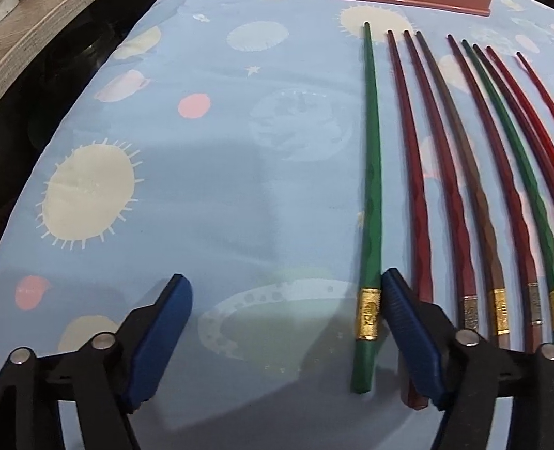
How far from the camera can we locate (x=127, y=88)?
7.18 inches

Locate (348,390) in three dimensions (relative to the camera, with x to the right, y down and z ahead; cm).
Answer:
(2.5, 6.1, 10.4)

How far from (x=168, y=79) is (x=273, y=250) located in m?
0.135

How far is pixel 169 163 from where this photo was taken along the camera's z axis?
0.152m

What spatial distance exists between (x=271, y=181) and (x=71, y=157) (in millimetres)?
123

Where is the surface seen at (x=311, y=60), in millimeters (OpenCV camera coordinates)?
(22, -105, 184)

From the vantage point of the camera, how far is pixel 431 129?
0.155 metres

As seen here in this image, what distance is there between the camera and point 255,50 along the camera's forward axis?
7.58 inches

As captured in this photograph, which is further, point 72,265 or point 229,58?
point 229,58

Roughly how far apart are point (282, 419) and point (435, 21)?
0.995 feet

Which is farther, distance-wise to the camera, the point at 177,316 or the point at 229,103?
the point at 229,103

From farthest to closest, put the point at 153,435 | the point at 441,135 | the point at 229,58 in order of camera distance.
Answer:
1. the point at 229,58
2. the point at 441,135
3. the point at 153,435

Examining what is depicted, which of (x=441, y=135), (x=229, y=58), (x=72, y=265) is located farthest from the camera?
(x=229, y=58)

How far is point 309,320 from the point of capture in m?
0.117

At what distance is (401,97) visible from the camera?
16.5 cm

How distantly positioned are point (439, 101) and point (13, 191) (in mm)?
564

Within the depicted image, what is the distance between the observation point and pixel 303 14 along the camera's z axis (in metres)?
0.215

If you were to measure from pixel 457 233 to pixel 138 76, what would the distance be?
8.49 inches

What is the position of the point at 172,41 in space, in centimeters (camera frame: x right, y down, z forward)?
(-8.2, -14.0, 20.6)

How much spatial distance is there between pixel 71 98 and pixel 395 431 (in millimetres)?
496

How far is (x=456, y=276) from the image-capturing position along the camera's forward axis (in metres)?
0.119

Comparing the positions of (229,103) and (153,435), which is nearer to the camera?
(153,435)

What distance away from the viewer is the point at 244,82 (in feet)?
0.579
